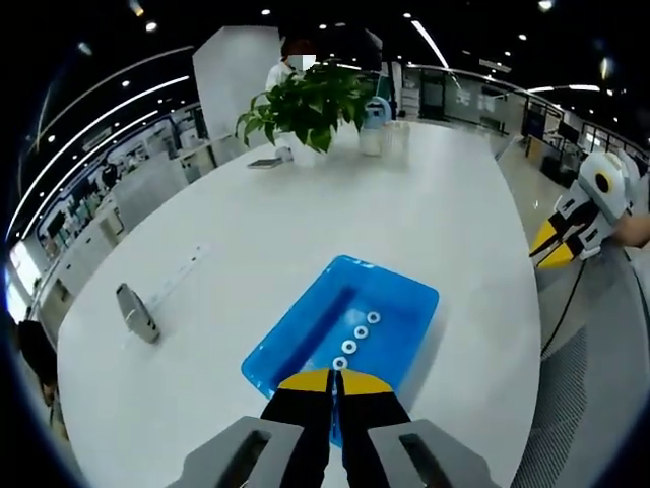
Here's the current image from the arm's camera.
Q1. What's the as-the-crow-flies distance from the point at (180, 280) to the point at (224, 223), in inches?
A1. roughly 6.9 in

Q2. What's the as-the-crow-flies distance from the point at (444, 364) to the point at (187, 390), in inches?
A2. roughly 12.2 in

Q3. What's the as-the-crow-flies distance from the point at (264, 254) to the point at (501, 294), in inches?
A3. roughly 14.9 in

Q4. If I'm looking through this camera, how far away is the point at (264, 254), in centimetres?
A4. roughly 34.6 cm

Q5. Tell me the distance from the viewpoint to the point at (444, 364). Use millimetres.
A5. roughly 194 mm

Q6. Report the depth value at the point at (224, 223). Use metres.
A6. roughly 0.442 m

